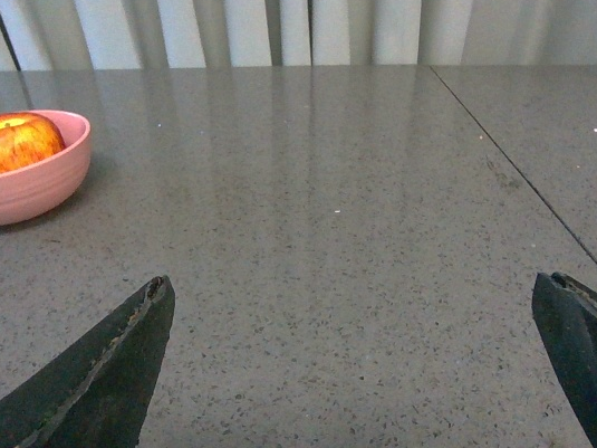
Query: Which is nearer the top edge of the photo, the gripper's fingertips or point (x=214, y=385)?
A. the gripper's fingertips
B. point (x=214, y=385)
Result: A.
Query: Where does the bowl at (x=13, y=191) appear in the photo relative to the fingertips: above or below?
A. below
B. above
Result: B.
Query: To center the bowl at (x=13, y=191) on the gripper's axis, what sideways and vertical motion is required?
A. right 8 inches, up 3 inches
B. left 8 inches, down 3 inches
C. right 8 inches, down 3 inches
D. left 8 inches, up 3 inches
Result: B.
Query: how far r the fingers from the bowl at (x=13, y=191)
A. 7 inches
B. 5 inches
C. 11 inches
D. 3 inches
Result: C.
